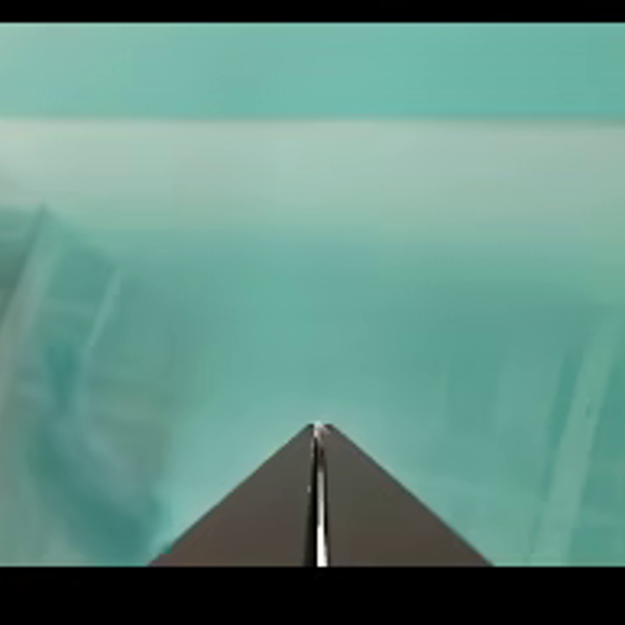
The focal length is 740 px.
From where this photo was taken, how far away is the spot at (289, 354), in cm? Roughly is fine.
about 58 cm

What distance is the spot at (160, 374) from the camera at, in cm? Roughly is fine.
about 60 cm

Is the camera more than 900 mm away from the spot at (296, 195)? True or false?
false

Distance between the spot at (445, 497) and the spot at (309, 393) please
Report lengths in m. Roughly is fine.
about 0.12 m

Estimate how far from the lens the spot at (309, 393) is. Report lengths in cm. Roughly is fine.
about 56 cm

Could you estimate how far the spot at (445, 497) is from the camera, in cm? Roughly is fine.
about 51 cm

